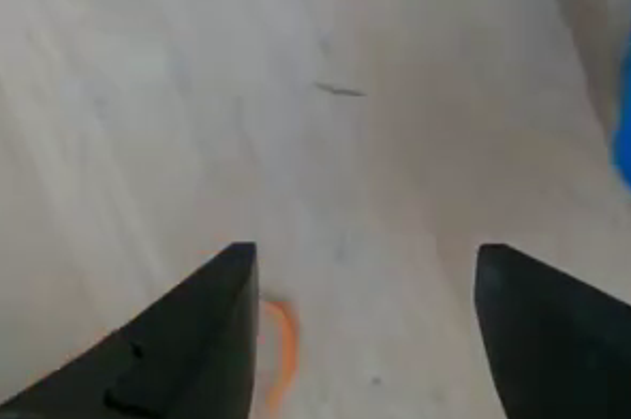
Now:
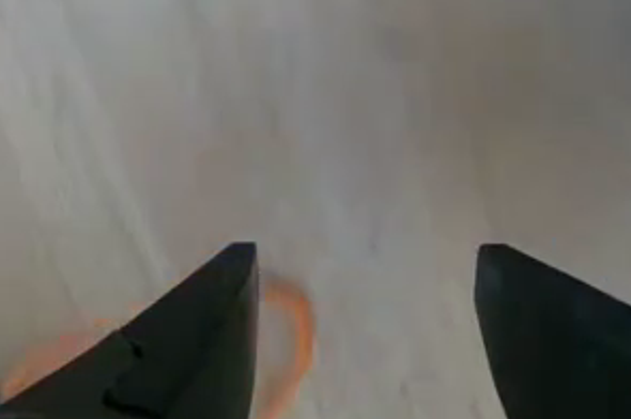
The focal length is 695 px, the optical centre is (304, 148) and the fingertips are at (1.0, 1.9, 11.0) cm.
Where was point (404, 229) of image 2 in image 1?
[367, 247]
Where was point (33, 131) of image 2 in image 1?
[64, 181]
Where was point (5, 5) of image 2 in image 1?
[38, 83]
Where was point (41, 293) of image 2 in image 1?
[76, 321]
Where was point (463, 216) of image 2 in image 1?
[414, 234]
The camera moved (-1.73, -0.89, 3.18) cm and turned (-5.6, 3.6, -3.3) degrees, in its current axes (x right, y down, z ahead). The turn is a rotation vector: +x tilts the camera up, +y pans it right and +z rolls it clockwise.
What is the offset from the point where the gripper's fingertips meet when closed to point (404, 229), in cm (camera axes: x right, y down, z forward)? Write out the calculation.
In image 1: (367, 247)
Lens distortion: small
Corrected for the turn = (367, 247) rotated by (5.6, -3.6, 3.3) degrees = (319, 180)
Disparity in x = 319 - 404 = -85 px
Pixels from centre = 319 - 304 = 15 px
Depth = (focal length * move right - pixels from centre * move ahead) / disparity = (695 * (-1.73) - 15 * 3.18) / (-85) = (-1202.35 - 47.7) / (-85) = -1250.05 / (-85) = 14.7 cm
Right of the camera = (x - centre x) * depth / focal length = (404 - 304) * 14.7 / 695 = 2.1 cm
Down from the camera = (y - centre y) * depth / focal length = (229 - 148) * 14.7 / 695 = 1.7 cm
Offset = (right, down, depth) - fingertips = (2.1, 1.7, 14.7) - (1.0, 1.9, 11.0) = (1.1, -0.2, 3.7) cm
Between the fingers? no
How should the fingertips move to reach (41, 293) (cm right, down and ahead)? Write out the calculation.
In image 1: (76, 321)
Lens distortion: small
Corrected for the turn = (76, 321) rotated by (5.6, -3.6, 3.3) degrees = (24, 239)
Disparity in y = 239 - 293 = -54 px
Pixels from centre = 239 - 148 = 91 px
Depth = (focal length * move down - pixels from centre * move ahead) / disparity = (695 * (-0.89) - 91 * 3.18) / (-54) = (-618.55 - 289.38) / (-54) = -907.93 / (-54) = 16.8 cm
Right of the camera = (x - centre x) * depth / focal length = (41 - 304) * 16.8 / 695 = -6.4 cm
Down from the camera = (y - centre y) * depth / focal length = (293 - 148) * 16.8 / 695 = 3.5 cm
Offset = (right, down, depth) - fingertips = (-6.4, 3.5, 16.8) - (1.0, 1.9, 11.0) = (-7.4, 1.6, 5.8) cm
Between the fingers? no
